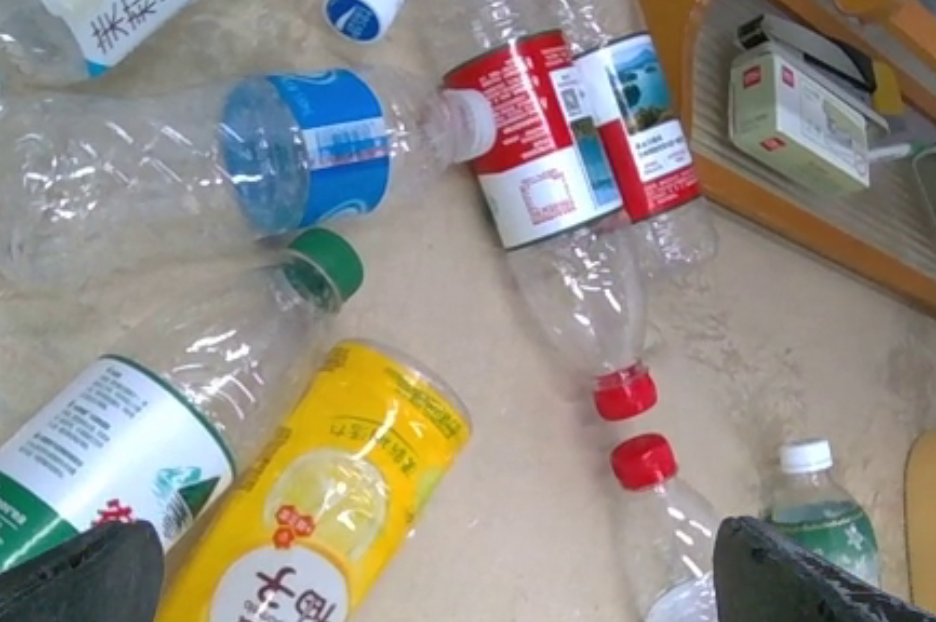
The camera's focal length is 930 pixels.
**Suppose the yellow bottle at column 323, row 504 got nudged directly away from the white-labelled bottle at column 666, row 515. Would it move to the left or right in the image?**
left

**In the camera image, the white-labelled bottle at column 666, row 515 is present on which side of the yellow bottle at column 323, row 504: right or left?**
right

